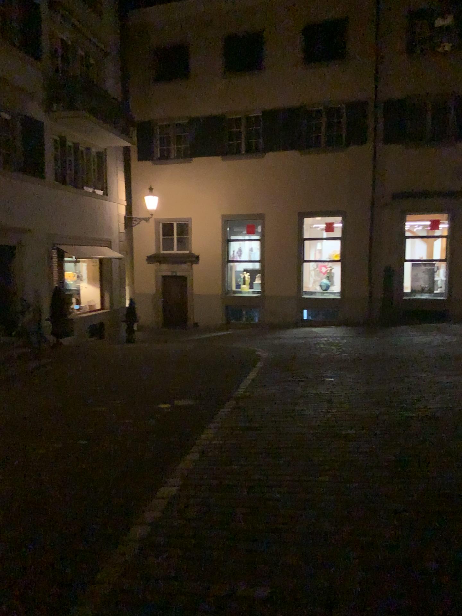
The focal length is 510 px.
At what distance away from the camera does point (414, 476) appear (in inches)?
154

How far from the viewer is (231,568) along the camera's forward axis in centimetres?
278

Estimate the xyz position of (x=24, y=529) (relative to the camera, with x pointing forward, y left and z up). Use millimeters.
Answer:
(3229, 1300, -1441)

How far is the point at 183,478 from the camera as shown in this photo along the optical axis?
408 cm

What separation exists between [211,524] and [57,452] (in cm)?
193

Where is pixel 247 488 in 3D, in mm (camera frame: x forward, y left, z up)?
(3844, -134, -1407)

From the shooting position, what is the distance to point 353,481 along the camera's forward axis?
3883mm

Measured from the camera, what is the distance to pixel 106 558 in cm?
287

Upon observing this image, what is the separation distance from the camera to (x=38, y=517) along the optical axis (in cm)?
341

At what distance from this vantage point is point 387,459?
4262 mm

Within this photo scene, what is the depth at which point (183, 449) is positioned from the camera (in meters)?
4.77

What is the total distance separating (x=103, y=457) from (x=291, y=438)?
177 centimetres

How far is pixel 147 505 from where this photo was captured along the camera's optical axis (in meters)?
3.61

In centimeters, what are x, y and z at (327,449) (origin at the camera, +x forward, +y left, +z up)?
(460, -88, -134)
